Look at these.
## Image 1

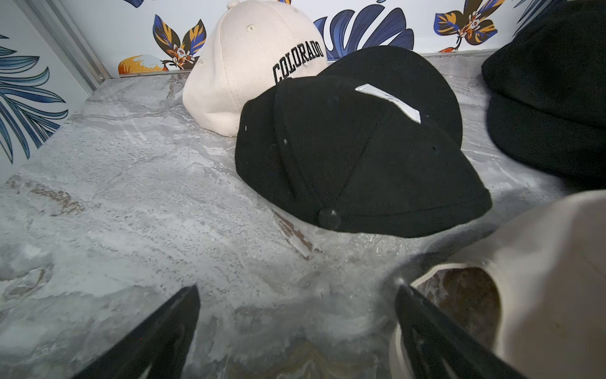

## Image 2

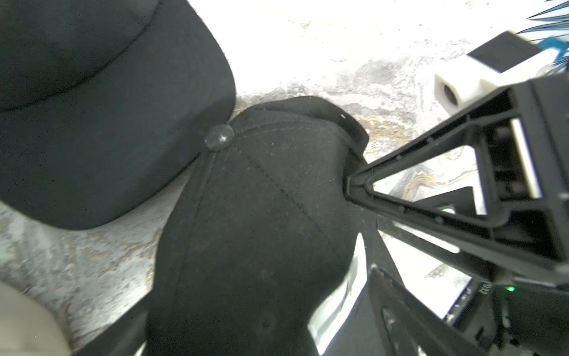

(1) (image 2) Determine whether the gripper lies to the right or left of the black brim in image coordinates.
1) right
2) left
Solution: 1
